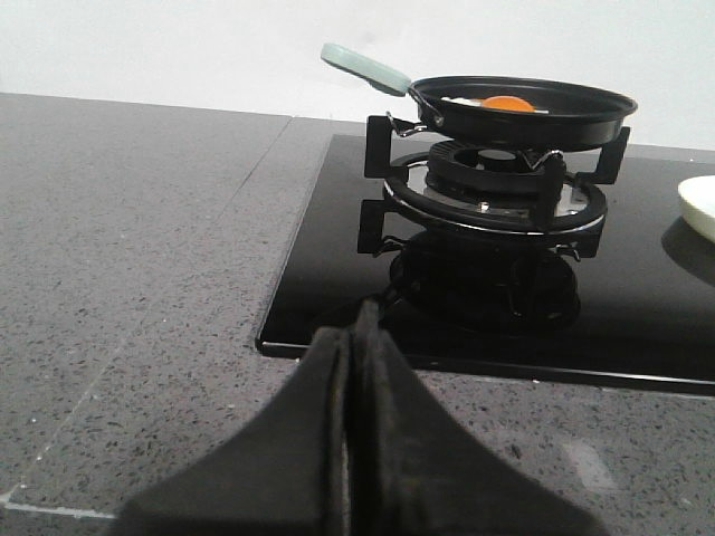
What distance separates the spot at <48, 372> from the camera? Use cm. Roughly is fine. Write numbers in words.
Twenty-three centimetres
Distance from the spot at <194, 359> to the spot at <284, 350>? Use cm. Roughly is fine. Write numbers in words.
Four centimetres
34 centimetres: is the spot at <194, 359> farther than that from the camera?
No
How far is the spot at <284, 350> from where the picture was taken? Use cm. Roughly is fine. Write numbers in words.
Twenty-five centimetres
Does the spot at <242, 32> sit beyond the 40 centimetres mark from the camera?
Yes
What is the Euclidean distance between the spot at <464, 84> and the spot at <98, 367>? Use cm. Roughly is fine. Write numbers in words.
Thirty-eight centimetres
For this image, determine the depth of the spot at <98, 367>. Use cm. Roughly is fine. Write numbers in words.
Twenty-three centimetres
